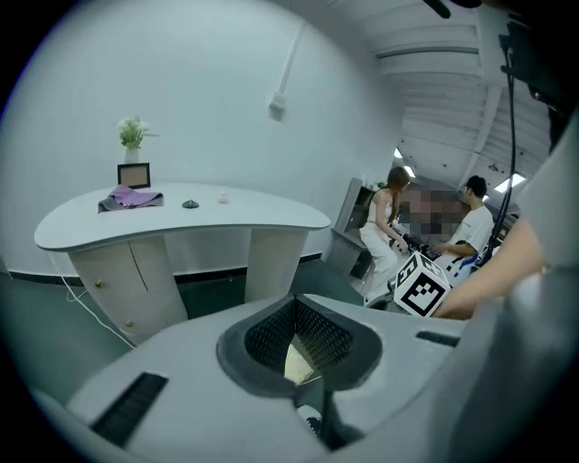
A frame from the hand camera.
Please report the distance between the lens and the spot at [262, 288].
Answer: Roughly 0.703 m
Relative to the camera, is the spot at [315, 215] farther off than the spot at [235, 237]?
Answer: No
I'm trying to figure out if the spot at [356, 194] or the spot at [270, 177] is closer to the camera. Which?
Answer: The spot at [270, 177]
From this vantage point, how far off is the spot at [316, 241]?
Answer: Roughly 1.514 m
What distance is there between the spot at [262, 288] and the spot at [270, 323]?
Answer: Roughly 0.698 m
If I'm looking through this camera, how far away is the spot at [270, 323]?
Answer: Roughly 0.073 m
